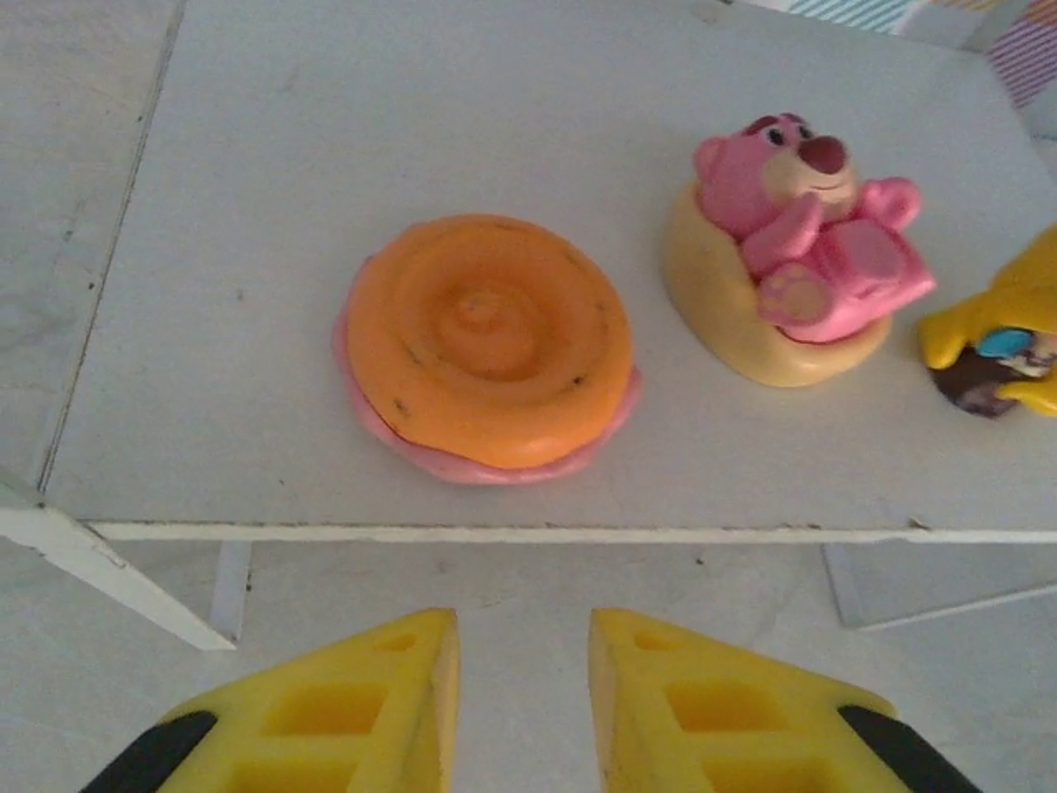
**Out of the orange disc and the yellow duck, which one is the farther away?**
yellow duck

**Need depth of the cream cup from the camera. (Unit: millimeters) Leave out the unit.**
135

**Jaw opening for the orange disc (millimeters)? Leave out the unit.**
58

